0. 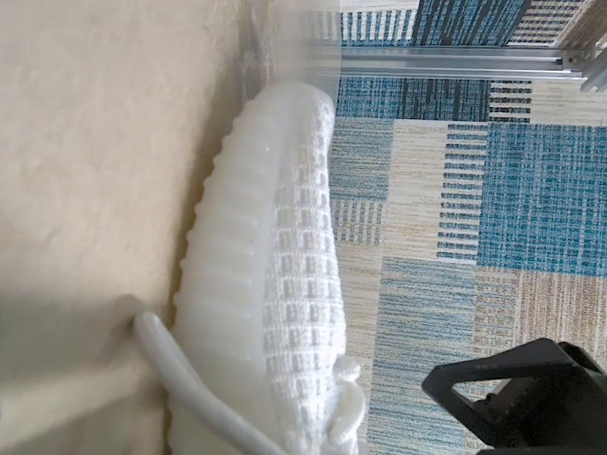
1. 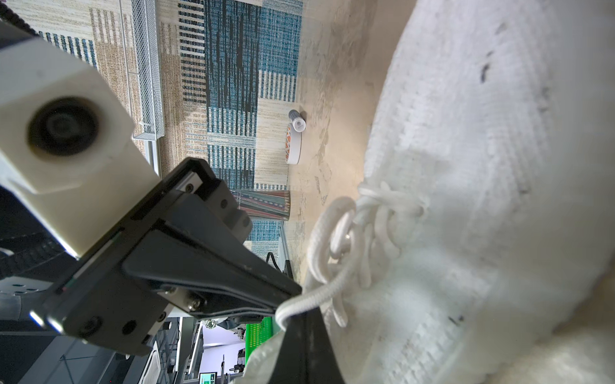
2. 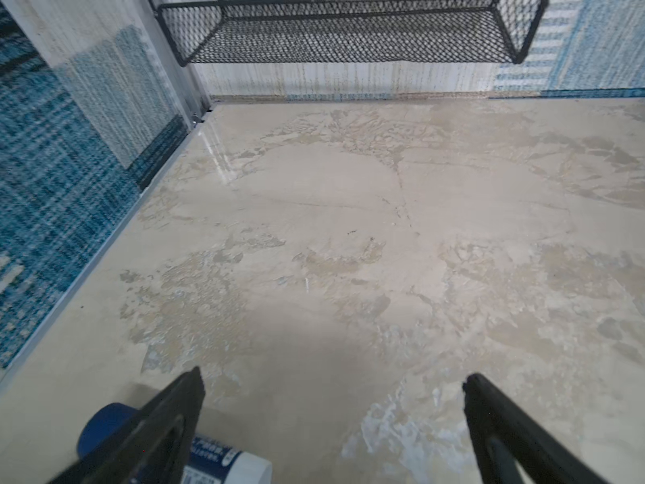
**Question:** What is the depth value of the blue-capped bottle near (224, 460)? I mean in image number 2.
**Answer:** 13.0 cm

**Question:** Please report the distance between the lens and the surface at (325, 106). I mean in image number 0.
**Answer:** 15.3 cm

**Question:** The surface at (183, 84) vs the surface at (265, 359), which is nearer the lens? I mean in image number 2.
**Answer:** the surface at (265, 359)

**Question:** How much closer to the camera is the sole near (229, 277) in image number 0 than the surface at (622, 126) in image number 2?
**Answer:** 16.5 cm

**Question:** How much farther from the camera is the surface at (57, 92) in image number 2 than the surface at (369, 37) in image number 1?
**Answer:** 6.2 cm

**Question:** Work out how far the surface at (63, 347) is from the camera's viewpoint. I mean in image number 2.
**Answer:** 19.8 cm

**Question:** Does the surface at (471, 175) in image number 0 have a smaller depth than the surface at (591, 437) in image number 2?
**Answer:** no

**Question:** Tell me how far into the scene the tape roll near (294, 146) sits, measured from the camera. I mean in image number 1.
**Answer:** 49.7 cm

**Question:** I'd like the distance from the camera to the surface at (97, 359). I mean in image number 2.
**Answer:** 18.9 cm

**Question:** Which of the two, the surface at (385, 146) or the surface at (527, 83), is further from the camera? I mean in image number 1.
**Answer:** the surface at (385, 146)

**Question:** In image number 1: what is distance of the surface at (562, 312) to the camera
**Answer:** 6.6 cm

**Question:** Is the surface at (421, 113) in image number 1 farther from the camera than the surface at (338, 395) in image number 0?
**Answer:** no

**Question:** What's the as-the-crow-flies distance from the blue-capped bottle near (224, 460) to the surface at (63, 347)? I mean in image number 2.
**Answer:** 15.4 cm

